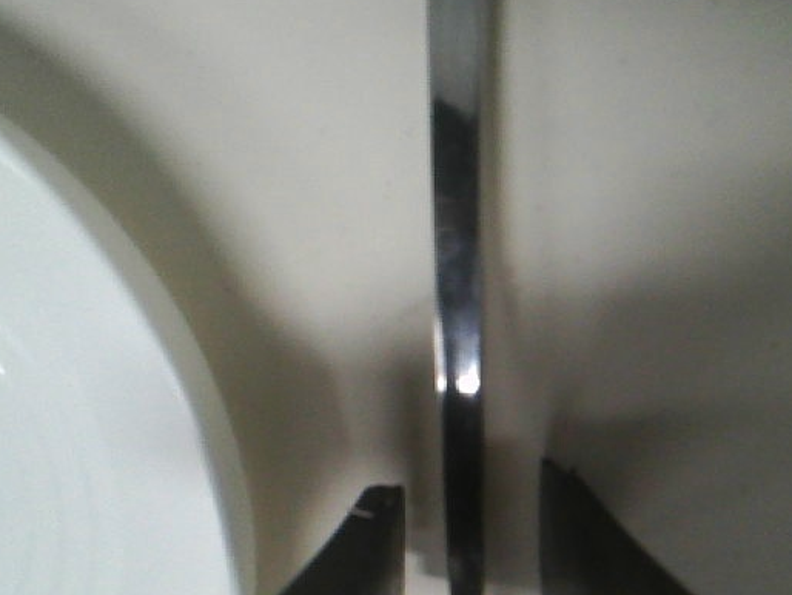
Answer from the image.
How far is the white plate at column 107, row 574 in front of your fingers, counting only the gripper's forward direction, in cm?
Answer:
2.3 centimetres.
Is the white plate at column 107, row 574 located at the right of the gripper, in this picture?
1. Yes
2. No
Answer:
2.
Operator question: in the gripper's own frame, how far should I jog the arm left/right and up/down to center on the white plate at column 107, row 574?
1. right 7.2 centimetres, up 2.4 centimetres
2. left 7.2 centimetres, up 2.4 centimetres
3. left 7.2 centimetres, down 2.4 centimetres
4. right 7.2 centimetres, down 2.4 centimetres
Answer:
3.
